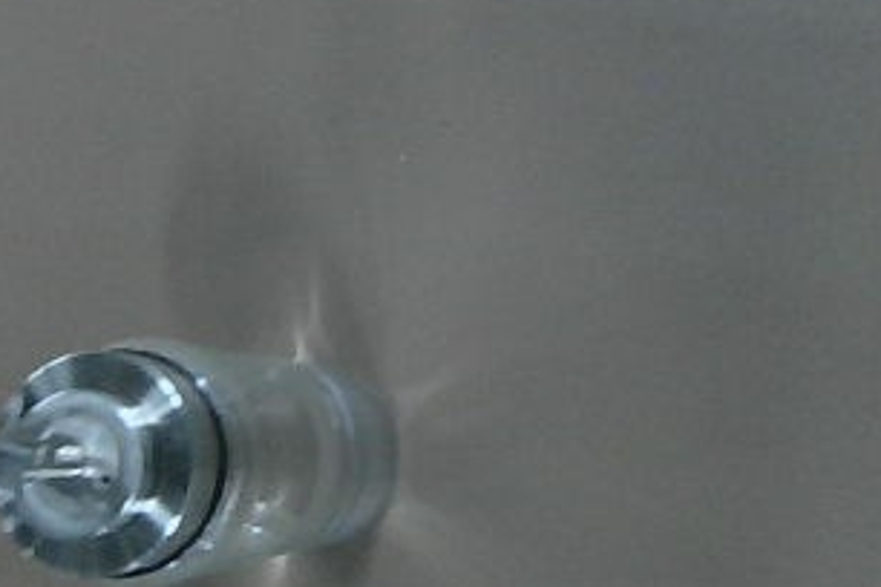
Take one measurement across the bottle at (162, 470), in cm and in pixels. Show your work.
True span ≈ 5.6 cm
Endpoints: (162, 340), (162, 582)
Span in pixels = 582 - 340 = 242 px
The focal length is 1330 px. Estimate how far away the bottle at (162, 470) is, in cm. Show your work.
Depth = focal length × true span / span in pixels = 1330 × 5.6 / 242 = 30.8 cm
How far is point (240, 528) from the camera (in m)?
0.329
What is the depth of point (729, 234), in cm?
44.0
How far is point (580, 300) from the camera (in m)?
0.447
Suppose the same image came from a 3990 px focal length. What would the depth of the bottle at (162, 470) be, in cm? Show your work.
Depth = focal length × true span / span in pixels = 3990 × 5.6 / 242 = 92.3 cm
